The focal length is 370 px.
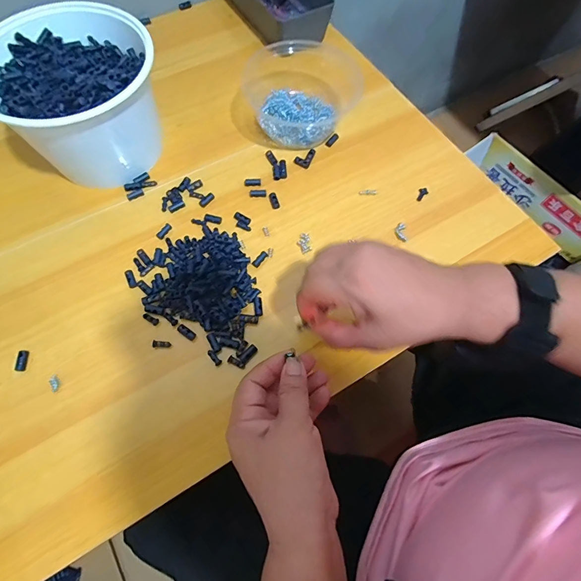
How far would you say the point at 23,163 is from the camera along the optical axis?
436 millimetres

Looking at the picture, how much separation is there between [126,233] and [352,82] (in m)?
0.32

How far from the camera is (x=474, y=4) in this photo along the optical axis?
1146 mm

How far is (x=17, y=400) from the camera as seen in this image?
1.084 ft

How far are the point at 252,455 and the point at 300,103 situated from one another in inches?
16.32

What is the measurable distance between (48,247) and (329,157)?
0.33 metres

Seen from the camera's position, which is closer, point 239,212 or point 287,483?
point 287,483

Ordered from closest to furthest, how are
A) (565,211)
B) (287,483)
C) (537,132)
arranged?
(287,483) → (565,211) → (537,132)

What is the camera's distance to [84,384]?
339mm

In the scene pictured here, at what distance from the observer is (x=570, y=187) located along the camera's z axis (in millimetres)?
845

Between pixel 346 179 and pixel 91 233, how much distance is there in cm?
29.3

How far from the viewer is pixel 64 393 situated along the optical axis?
0.34 metres

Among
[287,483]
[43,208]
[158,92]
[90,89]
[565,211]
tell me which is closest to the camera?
[287,483]

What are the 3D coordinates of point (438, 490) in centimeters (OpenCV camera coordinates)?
(11.9, 16.0, 29.8)

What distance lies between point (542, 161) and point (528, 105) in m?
0.25

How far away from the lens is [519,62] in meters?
1.23

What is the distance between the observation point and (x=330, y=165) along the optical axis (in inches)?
17.61

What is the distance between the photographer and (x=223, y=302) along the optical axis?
358mm

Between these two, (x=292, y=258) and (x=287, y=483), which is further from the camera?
(x=292, y=258)

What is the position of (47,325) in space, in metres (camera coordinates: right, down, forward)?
(-0.236, 0.034, 0.361)

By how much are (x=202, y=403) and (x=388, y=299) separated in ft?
0.63

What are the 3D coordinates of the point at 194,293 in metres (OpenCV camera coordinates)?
(-0.093, 0.003, 0.361)

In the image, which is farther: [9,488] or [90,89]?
[90,89]
